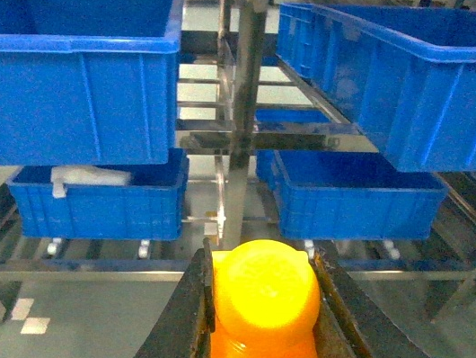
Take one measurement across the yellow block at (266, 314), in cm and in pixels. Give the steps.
Actual size ~ 2.5 cm
Opposite edges: (215, 314), (318, 314)
Size in the image = 318 - 215 = 103 px
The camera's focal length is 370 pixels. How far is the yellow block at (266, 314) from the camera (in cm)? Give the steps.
Depth = focal length * actual size / size in the image = 370 * 2.5 / 103 = 9.0 cm
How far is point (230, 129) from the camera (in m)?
0.628
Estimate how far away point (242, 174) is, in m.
0.729
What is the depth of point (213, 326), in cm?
9.0
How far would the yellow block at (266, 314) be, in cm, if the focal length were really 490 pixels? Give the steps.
Depth = focal length * actual size / size in the image = 490 * 2.5 / 103 = 11.9 cm
